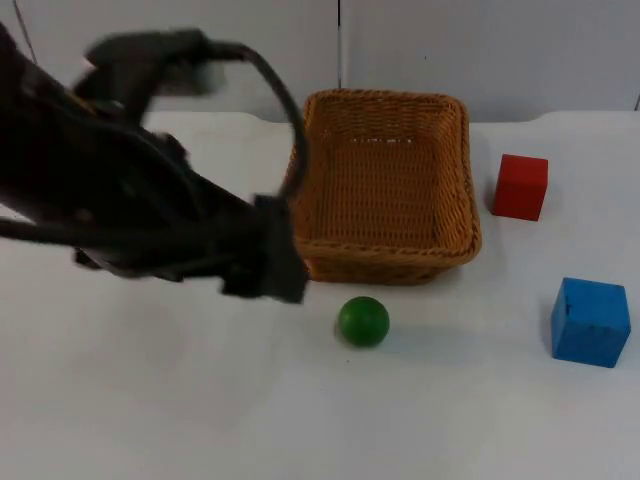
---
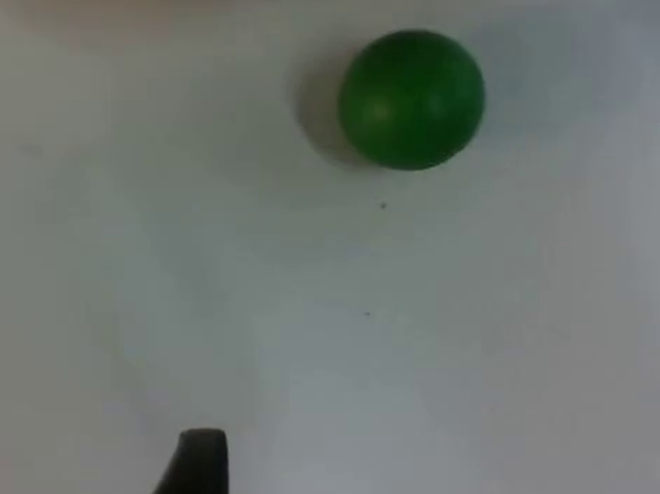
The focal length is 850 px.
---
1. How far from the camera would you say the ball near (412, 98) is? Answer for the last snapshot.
Around 247mm
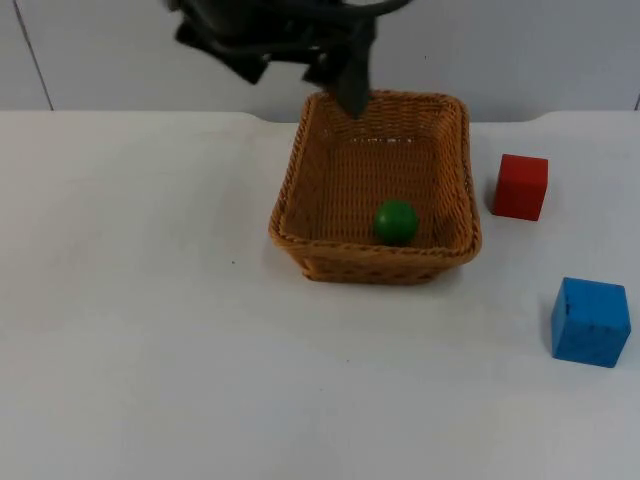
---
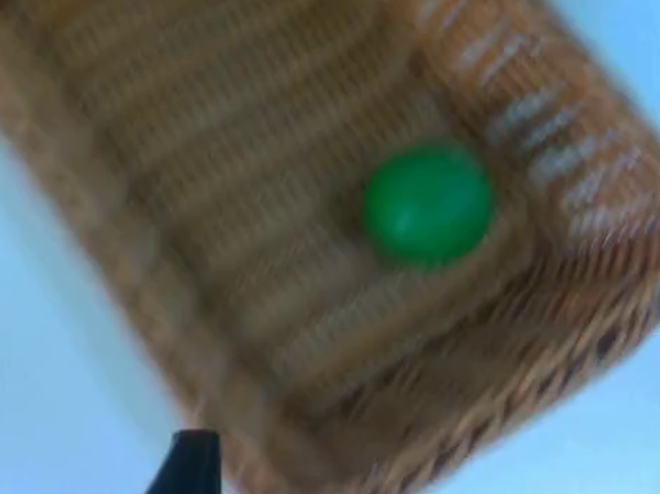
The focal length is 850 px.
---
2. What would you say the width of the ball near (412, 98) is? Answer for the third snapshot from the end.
Around 43mm
